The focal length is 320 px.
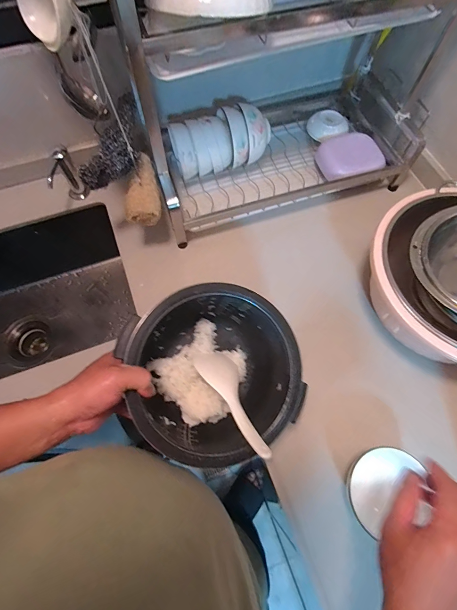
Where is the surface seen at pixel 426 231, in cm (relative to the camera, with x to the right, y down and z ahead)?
(33.8, -12.5, 55.3)

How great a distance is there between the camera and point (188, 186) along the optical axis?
29.51 inches

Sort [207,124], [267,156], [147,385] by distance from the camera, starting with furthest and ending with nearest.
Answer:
1. [267,156]
2. [207,124]
3. [147,385]

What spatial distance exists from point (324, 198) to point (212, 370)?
49.8 cm

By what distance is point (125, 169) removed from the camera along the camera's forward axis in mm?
551

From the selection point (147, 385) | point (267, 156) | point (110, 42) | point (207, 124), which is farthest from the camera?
point (267, 156)

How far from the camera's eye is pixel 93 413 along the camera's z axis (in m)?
0.362

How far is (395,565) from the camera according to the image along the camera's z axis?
0.305m

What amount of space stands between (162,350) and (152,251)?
278 mm

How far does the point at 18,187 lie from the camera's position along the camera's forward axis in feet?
2.563

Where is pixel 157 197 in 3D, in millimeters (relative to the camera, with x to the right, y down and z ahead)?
(-129, -194, 586)

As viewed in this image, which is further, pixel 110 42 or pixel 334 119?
pixel 334 119

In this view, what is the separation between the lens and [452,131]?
700 mm

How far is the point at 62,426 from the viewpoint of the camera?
354mm

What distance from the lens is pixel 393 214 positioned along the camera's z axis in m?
0.573

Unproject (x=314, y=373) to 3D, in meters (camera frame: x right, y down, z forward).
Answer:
(0.164, 0.129, 0.612)

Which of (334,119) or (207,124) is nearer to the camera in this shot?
(207,124)

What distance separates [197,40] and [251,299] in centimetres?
36.4

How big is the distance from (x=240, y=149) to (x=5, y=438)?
2.115ft

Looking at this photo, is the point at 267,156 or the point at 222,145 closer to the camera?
the point at 222,145

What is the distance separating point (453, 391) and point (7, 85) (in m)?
1.075

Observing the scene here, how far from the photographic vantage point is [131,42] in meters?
0.414

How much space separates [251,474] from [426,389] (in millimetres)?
871
